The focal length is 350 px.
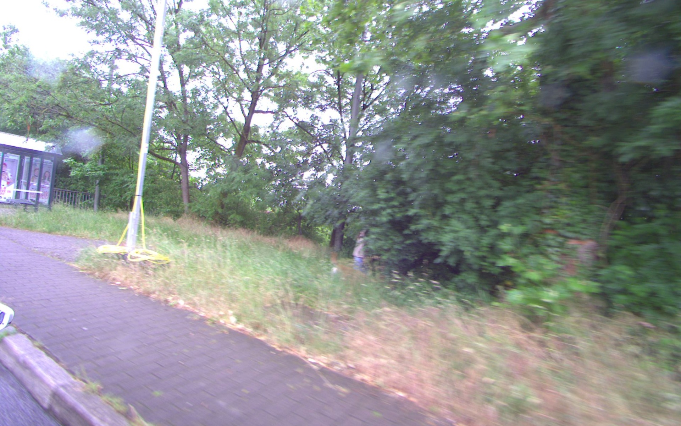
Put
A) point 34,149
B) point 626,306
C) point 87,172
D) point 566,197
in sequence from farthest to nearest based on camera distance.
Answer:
point 87,172 > point 34,149 > point 566,197 > point 626,306

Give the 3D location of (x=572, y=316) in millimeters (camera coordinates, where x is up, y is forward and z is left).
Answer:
(-884, 3419, -2248)

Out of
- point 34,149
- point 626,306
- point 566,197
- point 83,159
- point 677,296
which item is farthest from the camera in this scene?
point 83,159

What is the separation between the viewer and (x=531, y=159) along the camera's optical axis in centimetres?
531

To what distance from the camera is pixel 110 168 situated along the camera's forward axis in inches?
701

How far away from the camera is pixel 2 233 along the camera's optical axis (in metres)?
8.97

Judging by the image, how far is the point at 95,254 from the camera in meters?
5.67

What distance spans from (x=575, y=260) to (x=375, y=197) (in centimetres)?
278

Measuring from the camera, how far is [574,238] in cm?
380

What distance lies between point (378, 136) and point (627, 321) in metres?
3.32

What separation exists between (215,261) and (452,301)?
21.6 ft

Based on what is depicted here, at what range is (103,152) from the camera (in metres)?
17.5

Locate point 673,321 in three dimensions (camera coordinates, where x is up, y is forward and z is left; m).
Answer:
(-0.88, 3.24, -3.07)

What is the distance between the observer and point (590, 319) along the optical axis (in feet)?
11.6

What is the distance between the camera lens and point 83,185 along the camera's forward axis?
792 inches

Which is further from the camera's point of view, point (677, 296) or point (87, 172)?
point (87, 172)

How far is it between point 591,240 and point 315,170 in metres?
11.6

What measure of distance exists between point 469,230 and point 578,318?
1.31m

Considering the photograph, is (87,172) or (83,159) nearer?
(87,172)

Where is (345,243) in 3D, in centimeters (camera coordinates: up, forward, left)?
(-88, 1537, -17)

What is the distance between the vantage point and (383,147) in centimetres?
461

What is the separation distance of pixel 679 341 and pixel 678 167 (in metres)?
1.71
